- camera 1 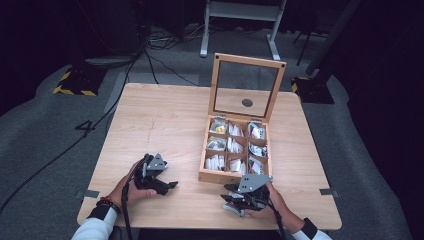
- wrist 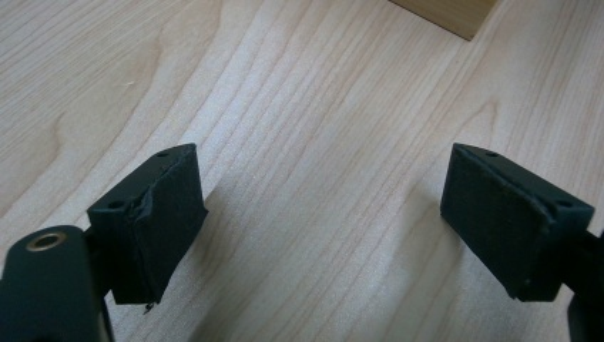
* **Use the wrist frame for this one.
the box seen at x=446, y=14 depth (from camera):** 13 centimetres
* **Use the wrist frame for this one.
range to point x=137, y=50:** 13 centimetres
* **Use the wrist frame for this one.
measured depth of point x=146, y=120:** 11 centimetres
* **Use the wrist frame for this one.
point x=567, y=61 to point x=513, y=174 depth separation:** 6 centimetres
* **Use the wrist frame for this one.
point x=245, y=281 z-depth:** 9 centimetres
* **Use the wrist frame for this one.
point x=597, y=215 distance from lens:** 10 centimetres
